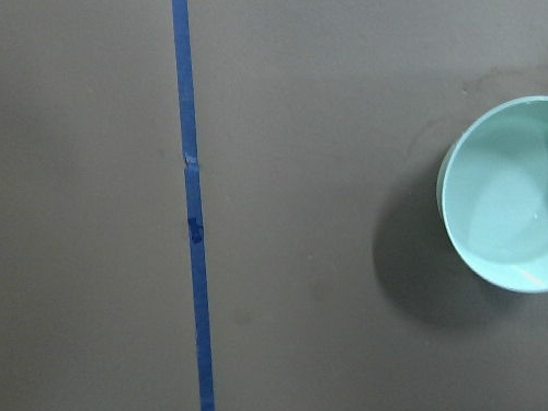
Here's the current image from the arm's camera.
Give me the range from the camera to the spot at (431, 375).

36.1 centimetres

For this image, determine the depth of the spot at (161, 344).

35.5 centimetres

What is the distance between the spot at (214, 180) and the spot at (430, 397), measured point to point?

21.6 centimetres

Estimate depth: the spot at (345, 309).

35.4 centimetres

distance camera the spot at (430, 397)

36.2 centimetres

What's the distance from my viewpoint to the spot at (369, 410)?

36.2 centimetres

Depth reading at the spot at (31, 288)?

34.9 centimetres

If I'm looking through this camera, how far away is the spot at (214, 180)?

34.3 centimetres

